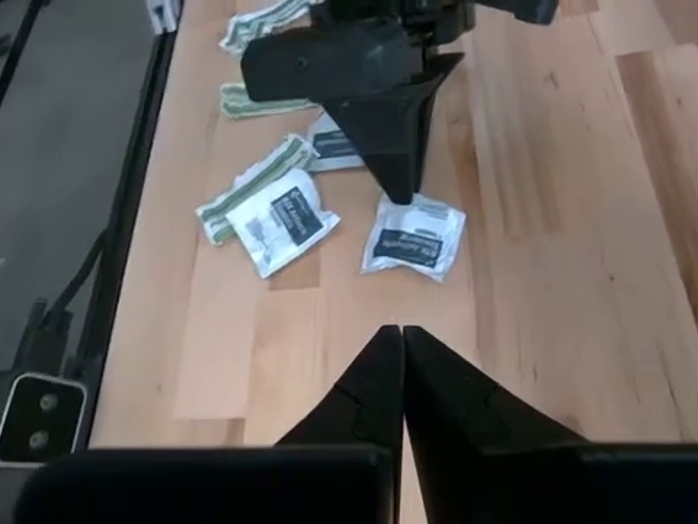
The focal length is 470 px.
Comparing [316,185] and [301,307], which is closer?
[301,307]

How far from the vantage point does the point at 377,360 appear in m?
0.084

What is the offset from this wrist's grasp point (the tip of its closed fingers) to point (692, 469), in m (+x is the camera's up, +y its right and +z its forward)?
(0.003, 0.012, -0.075)

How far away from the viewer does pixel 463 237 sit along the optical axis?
0.843 feet

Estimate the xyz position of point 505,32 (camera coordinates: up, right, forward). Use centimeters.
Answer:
(15.2, 10.4, 30.8)

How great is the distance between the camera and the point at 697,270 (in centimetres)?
21.9

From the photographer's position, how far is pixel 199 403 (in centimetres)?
25.7

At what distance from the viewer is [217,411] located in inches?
9.94

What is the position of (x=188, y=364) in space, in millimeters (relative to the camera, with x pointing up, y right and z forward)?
(-58, -91, 268)

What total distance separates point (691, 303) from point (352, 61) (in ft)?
0.620

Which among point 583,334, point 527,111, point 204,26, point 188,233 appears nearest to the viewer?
point 583,334

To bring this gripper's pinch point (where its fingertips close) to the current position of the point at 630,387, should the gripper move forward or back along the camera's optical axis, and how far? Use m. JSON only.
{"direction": "forward", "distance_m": 0.098}

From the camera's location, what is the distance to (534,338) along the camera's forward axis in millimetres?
226

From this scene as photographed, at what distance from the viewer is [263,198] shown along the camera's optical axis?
0.292m

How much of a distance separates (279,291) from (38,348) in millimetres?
131

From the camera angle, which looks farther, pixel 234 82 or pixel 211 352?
pixel 234 82

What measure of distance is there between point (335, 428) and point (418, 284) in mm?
196

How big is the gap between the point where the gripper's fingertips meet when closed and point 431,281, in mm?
146

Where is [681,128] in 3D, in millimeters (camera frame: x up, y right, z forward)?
(73, 182, 250)

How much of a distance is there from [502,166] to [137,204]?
24.3cm

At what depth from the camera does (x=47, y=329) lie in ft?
0.860

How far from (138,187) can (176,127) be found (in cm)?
5.3

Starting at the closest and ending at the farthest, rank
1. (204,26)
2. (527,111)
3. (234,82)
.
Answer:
(527,111), (234,82), (204,26)

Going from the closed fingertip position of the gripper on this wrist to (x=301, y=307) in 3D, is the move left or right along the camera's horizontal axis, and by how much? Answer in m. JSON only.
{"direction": "left", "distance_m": 0.040}

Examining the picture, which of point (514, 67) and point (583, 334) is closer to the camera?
point (583, 334)

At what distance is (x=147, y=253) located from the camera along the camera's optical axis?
0.309 meters

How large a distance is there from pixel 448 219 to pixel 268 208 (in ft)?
0.359
